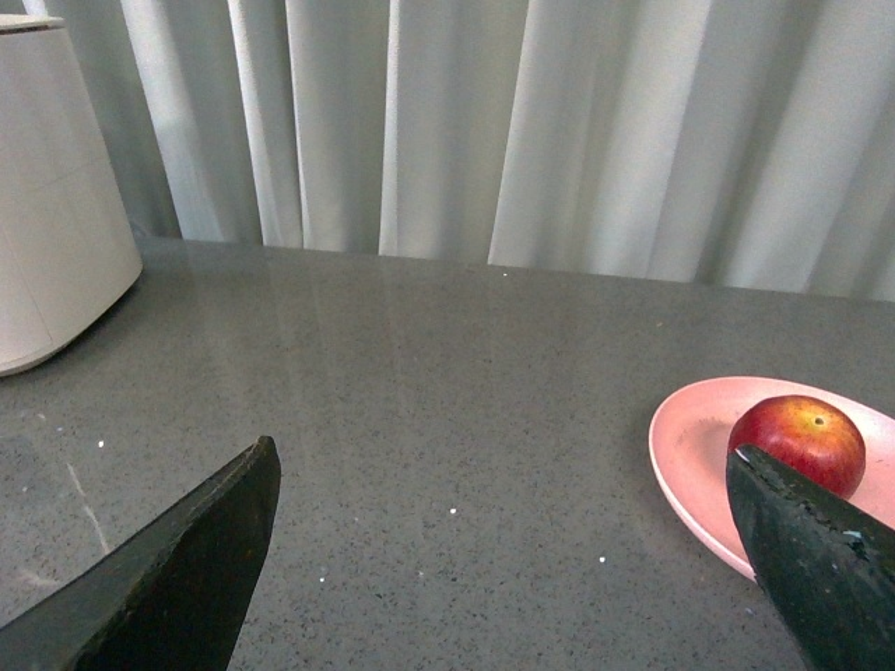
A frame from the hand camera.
### Along the gripper's axis, how far is the apple at [806, 432] ahead of the jaws? A rough figure will do. Tell me briefly.
Roughly 8 inches ahead of the tips.

### Could you tell me how far to the left or right the plate at [691, 425] is from the fingers? A rough figure will do. Tell me briefly.
It comes to 8 inches to the right.

### What's the depth to the plate at [691, 425]? A rough figure will do. Tell me briefly.
Its depth is about 18 inches.

### If I wanted my jaws lined up with the apple at [806, 432], how far would I slide sideways? A rough figure will do. Tell me briefly.
9 inches to the right, more or less.

